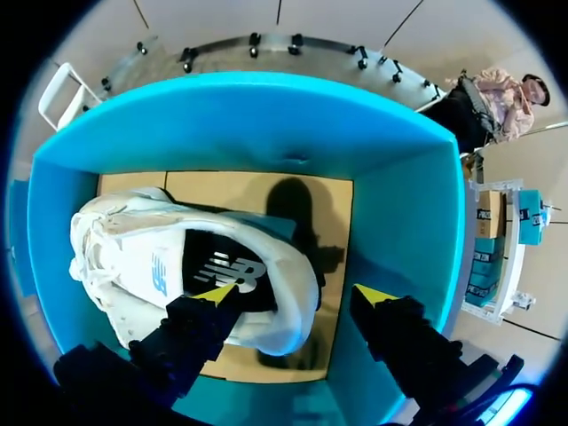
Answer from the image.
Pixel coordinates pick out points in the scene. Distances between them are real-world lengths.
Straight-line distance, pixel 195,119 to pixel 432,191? Approximately 13.4 centimetres
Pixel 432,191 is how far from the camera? Approximately 8.6 centimetres
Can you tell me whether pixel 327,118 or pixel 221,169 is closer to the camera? Pixel 327,118
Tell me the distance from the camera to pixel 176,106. Approximately 5.9 centimetres
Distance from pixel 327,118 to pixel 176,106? Approximately 7.0 centimetres
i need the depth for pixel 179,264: Approximately 9.1 centimetres
